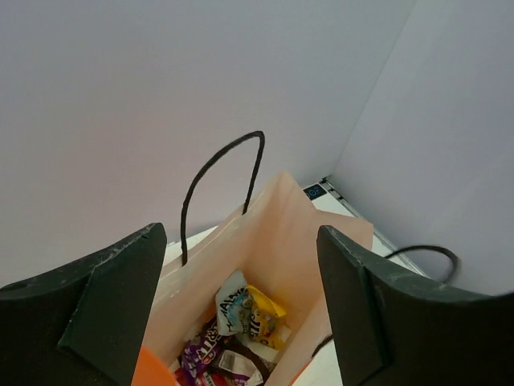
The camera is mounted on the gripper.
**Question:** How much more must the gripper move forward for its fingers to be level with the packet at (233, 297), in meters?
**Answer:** 0.082 meters along the approach axis.

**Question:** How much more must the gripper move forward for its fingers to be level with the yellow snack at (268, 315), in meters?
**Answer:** 0.068 meters along the approach axis.

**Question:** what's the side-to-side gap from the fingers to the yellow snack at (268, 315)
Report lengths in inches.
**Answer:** Something like 1.2 inches to the right.

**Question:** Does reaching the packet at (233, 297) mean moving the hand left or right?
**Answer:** From what I can see, left.

